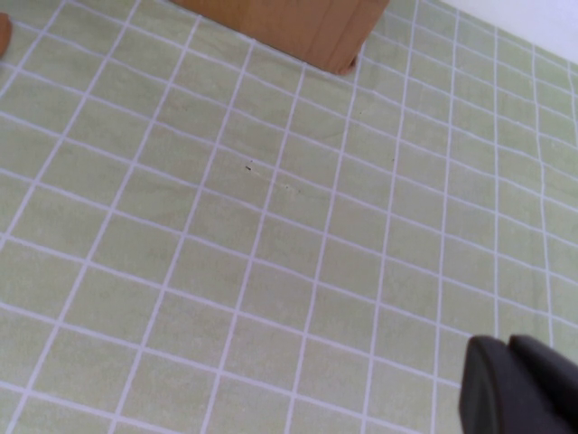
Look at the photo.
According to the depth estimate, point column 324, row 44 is 47 cm from the camera.
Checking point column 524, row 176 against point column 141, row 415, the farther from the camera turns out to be point column 524, row 176.
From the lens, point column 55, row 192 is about 36 cm away.
